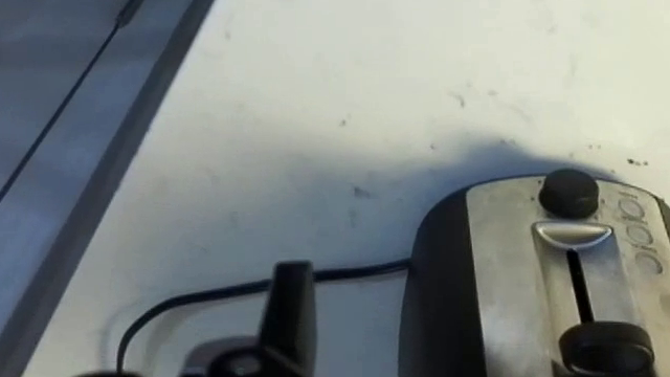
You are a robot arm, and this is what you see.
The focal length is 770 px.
Depth reading at the toaster at pixel (442, 326)? Use millimeters.
Answer:
352 millimetres
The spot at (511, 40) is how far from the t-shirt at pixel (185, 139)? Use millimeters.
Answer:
no t-shirt in this image
How far is it from the spot at (401, 185) over to the spot at (588, 212)? Use millimeters.
Answer:
109 millimetres
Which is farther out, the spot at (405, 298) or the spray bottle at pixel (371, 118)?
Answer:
not found
what is distance of the spot at (550, 172) to the camera
Use millimeters.
Answer:
421 millimetres
